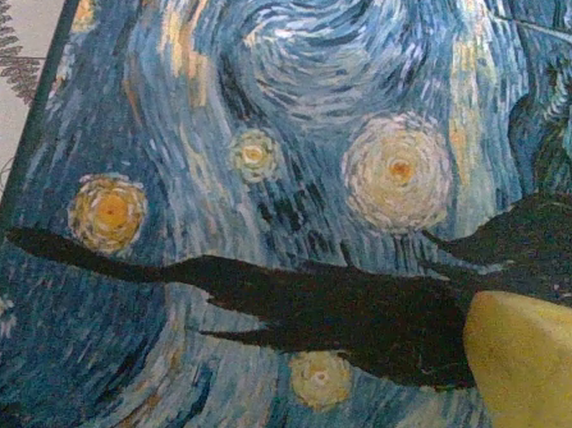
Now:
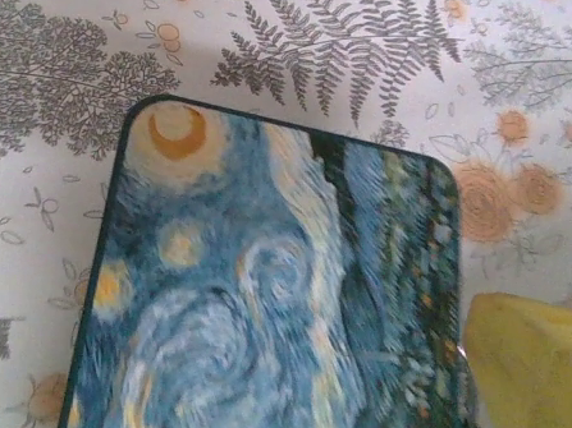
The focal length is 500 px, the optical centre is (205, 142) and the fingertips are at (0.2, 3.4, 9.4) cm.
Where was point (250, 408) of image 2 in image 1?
[357, 60]
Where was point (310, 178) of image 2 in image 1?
out of view
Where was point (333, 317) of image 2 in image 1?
out of view
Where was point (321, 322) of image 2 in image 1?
out of view
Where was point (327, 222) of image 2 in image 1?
out of view
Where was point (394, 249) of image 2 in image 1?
out of view
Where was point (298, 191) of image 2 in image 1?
out of view
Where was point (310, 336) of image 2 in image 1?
out of view
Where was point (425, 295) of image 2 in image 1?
out of view
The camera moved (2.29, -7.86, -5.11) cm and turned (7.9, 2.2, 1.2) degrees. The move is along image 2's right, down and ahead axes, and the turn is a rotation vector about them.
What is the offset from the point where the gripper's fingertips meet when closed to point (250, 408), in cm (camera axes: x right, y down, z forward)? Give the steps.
In image 1: (357, 60)
Lens distortion: small
Without the rotation = (357, 60) rotated by (-7.9, -2.2, -1.2) degrees = (333, 127)
Parallax in y = 127 - 408 = -281 px
Pixels from centre = 127 - 142 = -15 px
Depth = (focal length × move down - pixels from centre × move ahead) / parallax = (500 × (-7.86) - (-15) × (-5.11)) / (-281) = (-3930 - 76.65) / (-281) = -4006.65 / (-281) = 14.3 cm
Right of the camera = (x - centre x) × depth / focal length = (250 - 205) × 14.3 / 500 = 1.3 cm
Down from the camera = (y - centre y) × depth / focal length = (408 - 142) × 14.3 / 500 = 7.6 cm
From the fingertips = (right, down, depth) - fingertips = (1.3, 7.6, 14.3) - (0.2, 3.4, 9.4) = (1.1, 4.2, 4.9) cm
If I closed now, would that point be between the fingertips? no
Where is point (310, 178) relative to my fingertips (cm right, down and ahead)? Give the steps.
In image 1: out of view, so can't triangulate
Depth ≈ 17.4 cm
Right of the camera = (x - centre x) × depth / focal length = (310 - 205) × 17.4 / 500 = 3.7 cm
Down from the camera = (y - centre y) × depth / focal length = (178 - 142) × 17.4 / 500 = 1.3 cm
From the fingertips = (right, down, depth) - fingertips = (3.7, 1.3, 17.4) - (0.2, 3.4, 9.4) = (3.5, -2.1, 8.0) cm
If I closed now, would that point be between the fingertips? no
